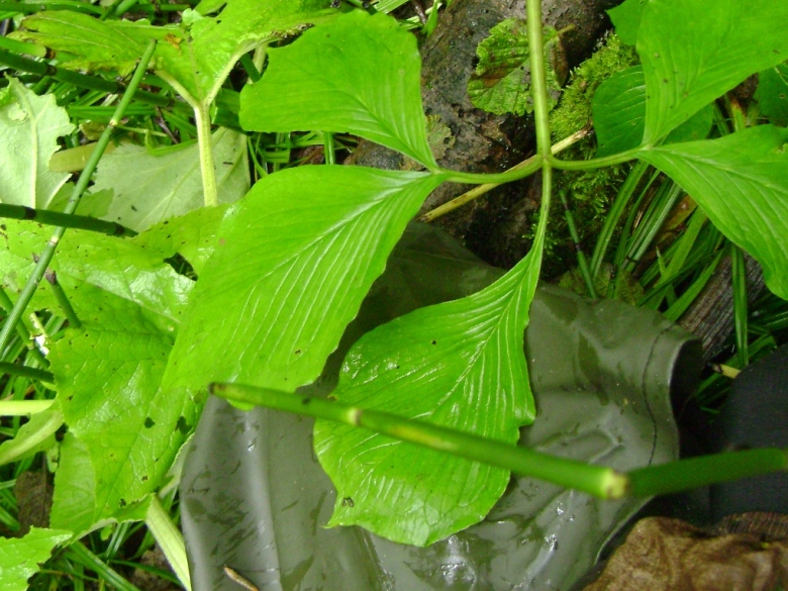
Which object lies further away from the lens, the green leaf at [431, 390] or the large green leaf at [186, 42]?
large green leaf
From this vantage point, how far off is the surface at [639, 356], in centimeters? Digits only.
45.2
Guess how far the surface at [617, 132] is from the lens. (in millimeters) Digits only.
512
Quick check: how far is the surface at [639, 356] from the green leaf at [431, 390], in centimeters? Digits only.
11.0
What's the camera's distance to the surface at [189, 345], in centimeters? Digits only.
43.5
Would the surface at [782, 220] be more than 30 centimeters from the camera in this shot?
yes
